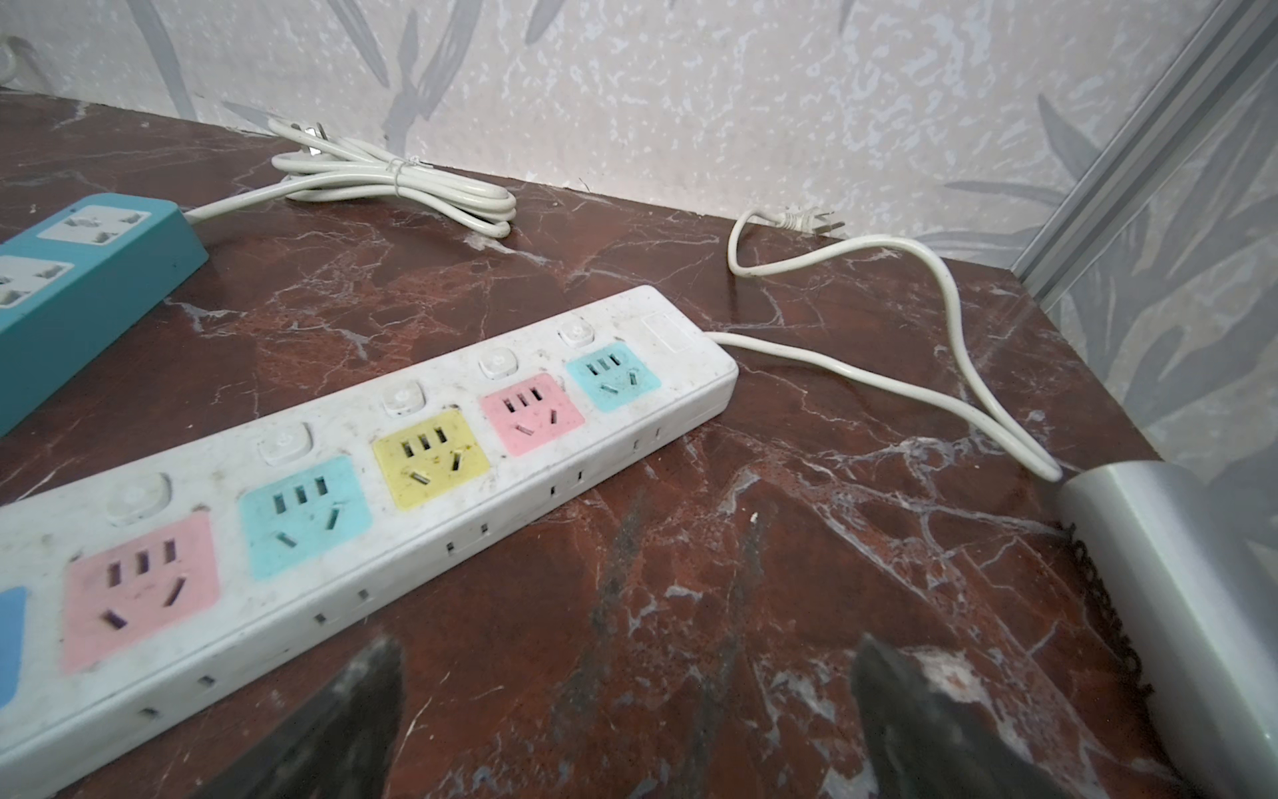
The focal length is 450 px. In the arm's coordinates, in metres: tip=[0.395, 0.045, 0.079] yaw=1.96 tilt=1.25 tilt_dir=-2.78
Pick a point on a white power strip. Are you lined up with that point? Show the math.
White power strip: pixel (193, 564)
Where the gripper would land if lowered vertically: (594, 736)
Gap right in the picture ~ -0.125 m
Gap up in the picture ~ 0.034 m
Picture right, in the arm's axes = (cos(yaw), sin(yaw)) = (cos(1.96), sin(1.96)) = (-0.379, 0.925)
Picture up, in the arm's axes = (-sin(yaw), cos(yaw)) = (-0.925, -0.379)
Move = gap right * picture right + gap up * picture up = -0.125 * (-0.379, 0.925) + 0.034 * (-0.925, -0.379) = (0.016, -0.129) m
Target = tip + move = (0.395, 0.045) + (0.016, -0.129) = (0.411, -0.084) m
Distance to move = sqrt(0.016**2 + (-0.129)**2) = 0.130 m
Lined up (within 0.02 m)? 0.130 >= 0.02, so no
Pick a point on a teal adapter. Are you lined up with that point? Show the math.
Teal adapter: pixel (104, 259)
Where the gripper would land if lowered vertically: (594, 736)
Gap right in the picture ~ -0.247 m
Gap up in the picture ~ 0.172 m
Picture right, in the arm's axes = (cos(yaw), sin(yaw)) = (cos(1.96), sin(1.96)) = (-0.379, 0.925)
Picture up, in the arm's axes = (-sin(yaw), cos(yaw)) = (-0.925, -0.379)
Move = gap right * picture right + gap up * picture up = -0.247 * (-0.379, 0.925) + 0.172 * (-0.925, -0.379) = (-0.065, -0.294) m
Target = tip + move = (0.395, 0.045) + (-0.065, -0.294) = (0.330, -0.249) m
Distance to move = sqrt((-0.065)**2 + (-0.294)**2) = 0.301 m
Lined up (within 0.02 m)? 0.301 >= 0.02, so no
